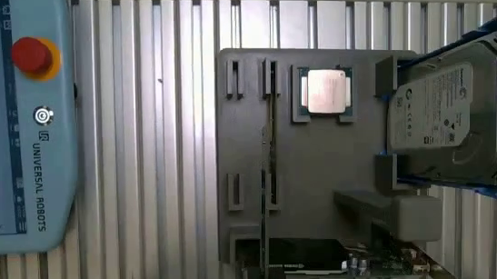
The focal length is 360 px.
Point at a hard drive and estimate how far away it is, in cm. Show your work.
Location: (445, 113)
Opposite edges: (455, 48), (457, 183)
Size in the image = √((457 − 455)² + (183 − 48)²) = 135 px
Real size ≈ 10.0 cm
Depth = focal length × real size ÷ size in the image = 360 × 10.0 ÷ 135 = 26.7 cm
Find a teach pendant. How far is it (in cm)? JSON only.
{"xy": [2, 103], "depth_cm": 31.7}
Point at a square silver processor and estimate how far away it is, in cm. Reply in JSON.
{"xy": [325, 92], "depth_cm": 35.0}
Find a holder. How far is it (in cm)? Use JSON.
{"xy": [310, 176], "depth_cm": 36.5}
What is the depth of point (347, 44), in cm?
37.4
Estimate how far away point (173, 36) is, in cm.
36.2
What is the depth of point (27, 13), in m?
0.309
